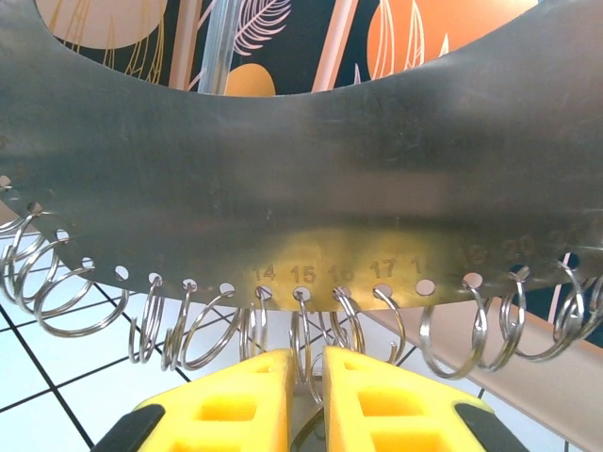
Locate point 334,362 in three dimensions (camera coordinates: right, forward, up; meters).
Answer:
(0.007, 0.080, -0.028)

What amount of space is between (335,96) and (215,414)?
66 millimetres

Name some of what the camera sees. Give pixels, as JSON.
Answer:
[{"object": "keyring", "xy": [298, 331]}]

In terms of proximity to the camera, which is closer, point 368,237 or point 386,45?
point 368,237

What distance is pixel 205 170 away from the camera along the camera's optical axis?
8.3 cm

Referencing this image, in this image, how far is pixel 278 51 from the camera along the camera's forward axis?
681 mm

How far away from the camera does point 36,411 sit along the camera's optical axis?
1.007 feet

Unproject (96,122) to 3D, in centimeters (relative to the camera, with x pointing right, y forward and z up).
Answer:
(-4.6, 8.3, 2.4)

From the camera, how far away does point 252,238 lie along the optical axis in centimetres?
8.7

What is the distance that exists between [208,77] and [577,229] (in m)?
0.786

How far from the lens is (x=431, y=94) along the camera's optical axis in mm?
70

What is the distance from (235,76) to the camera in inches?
29.62

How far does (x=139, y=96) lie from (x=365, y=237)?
0.057 meters

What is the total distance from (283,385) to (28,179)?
0.265 feet

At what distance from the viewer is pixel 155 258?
0.096 metres

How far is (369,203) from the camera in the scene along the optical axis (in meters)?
0.079

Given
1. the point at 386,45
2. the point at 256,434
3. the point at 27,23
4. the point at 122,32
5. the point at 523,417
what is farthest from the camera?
the point at 122,32

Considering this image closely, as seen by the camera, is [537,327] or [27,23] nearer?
[27,23]
